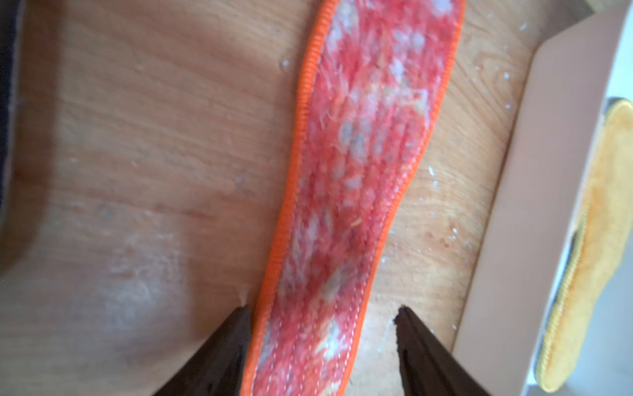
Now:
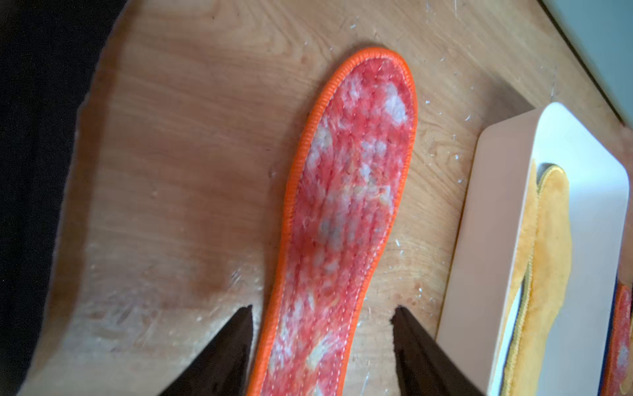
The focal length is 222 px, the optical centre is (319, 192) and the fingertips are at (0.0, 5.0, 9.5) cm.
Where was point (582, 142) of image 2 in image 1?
out of view
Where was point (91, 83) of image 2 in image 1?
out of view
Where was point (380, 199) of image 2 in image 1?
[414, 107]
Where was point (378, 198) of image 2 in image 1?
[413, 105]
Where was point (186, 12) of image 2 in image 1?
out of view
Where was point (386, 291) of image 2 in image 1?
[416, 226]
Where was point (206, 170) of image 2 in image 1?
[202, 46]
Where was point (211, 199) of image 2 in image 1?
[210, 84]
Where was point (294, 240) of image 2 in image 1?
[309, 140]
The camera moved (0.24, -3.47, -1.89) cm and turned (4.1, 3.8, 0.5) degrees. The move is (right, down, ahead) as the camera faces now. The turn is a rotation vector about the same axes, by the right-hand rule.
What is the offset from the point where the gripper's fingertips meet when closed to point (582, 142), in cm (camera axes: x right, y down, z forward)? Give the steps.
Match in image 1: out of view, so can't triangulate
Depth ≈ 18.6 cm
Right of the camera ≈ 22.1 cm
Down from the camera ≈ -3.9 cm
From the fingertips = (right, down, depth) − fingertips = (22.1, -3.9, 18.6) − (0.0, 5.0, 9.5) = (22.1, -8.9, 9.1) cm
Between the fingers? no
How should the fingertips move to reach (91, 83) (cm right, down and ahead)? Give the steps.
Match in image 1: out of view, so can't triangulate
Depth ≈ 8.2 cm
Right of the camera ≈ -8.4 cm
Down from the camera ≈ -3.8 cm
From the fingertips = (right, down, depth) − fingertips = (-8.4, -3.8, 8.2) − (0.0, 5.0, 9.5) = (-8.4, -8.8, -1.3) cm
Between the fingers? no
